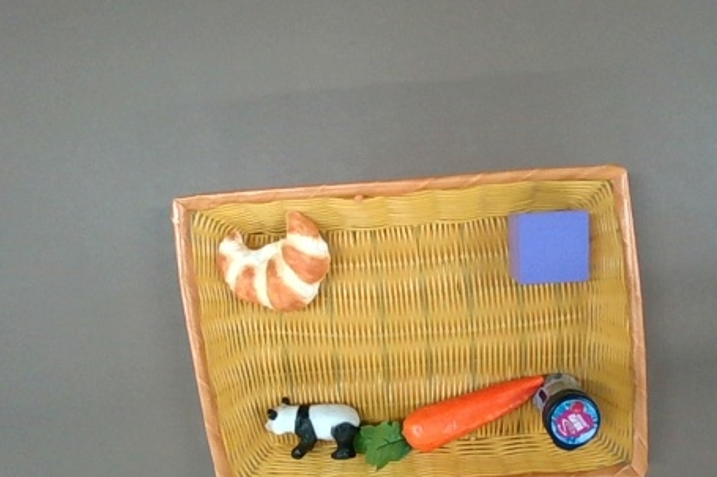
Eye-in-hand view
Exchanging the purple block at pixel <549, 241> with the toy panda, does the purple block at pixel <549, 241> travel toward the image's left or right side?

Left.

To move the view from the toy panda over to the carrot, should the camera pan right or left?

Right.

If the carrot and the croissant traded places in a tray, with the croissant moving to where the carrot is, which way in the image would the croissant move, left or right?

Right.

